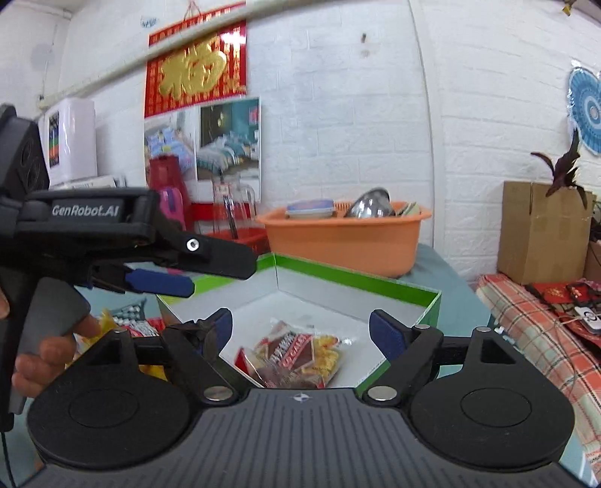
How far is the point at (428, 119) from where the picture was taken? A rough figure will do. 56 centimeters
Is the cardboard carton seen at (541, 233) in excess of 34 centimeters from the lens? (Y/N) Y
